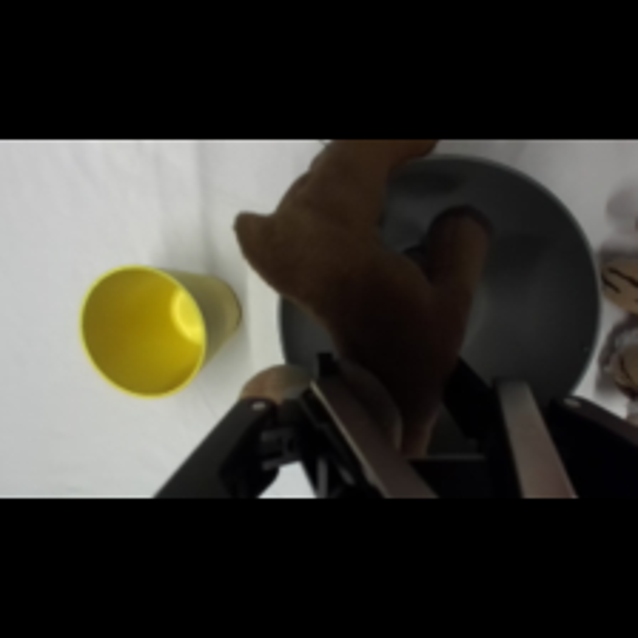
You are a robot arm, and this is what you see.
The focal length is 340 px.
Find the distance between the grey bowl at (x=548, y=272) and the camera. In cm, please. Answer in a sentence.
The estimated depth of the grey bowl at (x=548, y=272) from the camera is 20.8 cm.
Is the yellow cup at (x=143, y=331) at less than 10 cm from the camera?
nope
Which is nearer to us in this shot, the point at (x=41, y=394) or the point at (x=132, y=183)? Answer in a sentence.
Between the point at (x=41, y=394) and the point at (x=132, y=183), the one more in the foreground is the point at (x=132, y=183).
camera to the point at (x=534, y=155) distance pls
In cm, please. Answer in a sentence.
In camera coordinates, the point at (x=534, y=155) has a depth of 22.6 cm.
Check the photo: how much farther is the point at (x=49, y=357) than the point at (x=508, y=175), in cm? Answer in a sentence.
The depth gap between the point at (x=508, y=175) and the farther point at (x=49, y=357) is 12.4 cm.
From the viewpoint of this shot, is the point at (x=212, y=397) under 60 cm away?
yep
Calculate the distance from the point at (x=508, y=175) to the yellow cup at (x=143, y=331). In cm, please. Answer in a sentence.
A string stretched from the point at (x=508, y=175) to the yellow cup at (x=143, y=331) would measure 25.0 cm.
